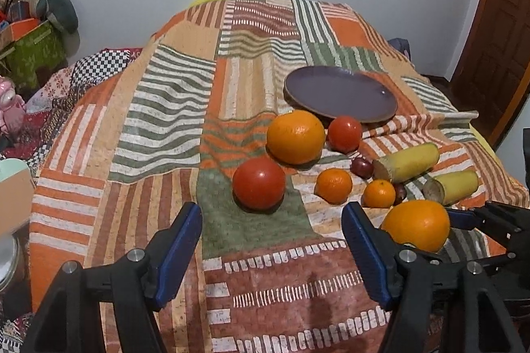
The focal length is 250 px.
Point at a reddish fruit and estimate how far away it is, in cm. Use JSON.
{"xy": [259, 179], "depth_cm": 21.8}
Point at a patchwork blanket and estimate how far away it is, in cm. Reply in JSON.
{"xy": [271, 317], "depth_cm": 14.8}
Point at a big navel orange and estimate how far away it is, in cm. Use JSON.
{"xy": [418, 223], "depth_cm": 16.2}
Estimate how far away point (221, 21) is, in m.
0.55
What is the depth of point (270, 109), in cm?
35.1
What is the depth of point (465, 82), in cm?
171.8
